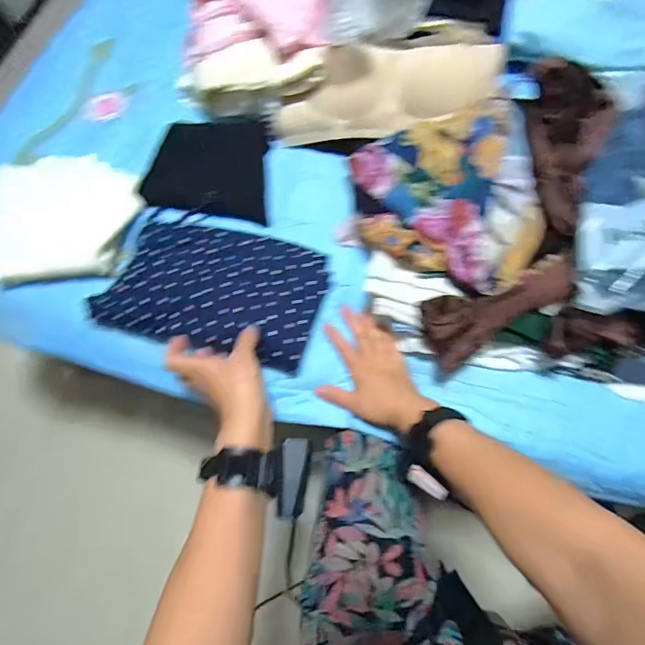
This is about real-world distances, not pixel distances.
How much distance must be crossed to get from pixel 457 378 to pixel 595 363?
164mm

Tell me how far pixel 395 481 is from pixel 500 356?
0.20 metres

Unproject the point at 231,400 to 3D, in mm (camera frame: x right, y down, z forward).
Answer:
(-93, 80, 409)

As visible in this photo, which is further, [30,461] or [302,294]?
[30,461]

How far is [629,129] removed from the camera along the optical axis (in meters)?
0.45

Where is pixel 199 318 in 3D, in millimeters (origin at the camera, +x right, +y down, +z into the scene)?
(-156, -5, 505)

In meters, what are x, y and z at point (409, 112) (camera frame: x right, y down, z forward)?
(0.131, -0.316, 0.597)

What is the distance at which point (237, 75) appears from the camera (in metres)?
0.60

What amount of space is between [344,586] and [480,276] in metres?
0.38

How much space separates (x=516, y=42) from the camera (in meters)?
0.67

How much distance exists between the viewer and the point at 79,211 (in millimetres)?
563

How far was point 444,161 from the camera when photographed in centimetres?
49.1

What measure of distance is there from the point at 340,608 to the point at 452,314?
346 mm

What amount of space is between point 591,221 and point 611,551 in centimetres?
33.4

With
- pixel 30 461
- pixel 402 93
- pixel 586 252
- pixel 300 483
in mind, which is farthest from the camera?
pixel 30 461

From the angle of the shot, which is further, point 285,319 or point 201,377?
point 285,319

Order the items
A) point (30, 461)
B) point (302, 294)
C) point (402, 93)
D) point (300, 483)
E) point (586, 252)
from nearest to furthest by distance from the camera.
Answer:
point (300, 483), point (586, 252), point (302, 294), point (402, 93), point (30, 461)

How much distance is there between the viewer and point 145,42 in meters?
0.74

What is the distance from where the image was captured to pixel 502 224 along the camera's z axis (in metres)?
0.47

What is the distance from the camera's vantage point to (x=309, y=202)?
2.004ft

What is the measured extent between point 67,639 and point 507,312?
57.55 inches

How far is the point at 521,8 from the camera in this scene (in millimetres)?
654
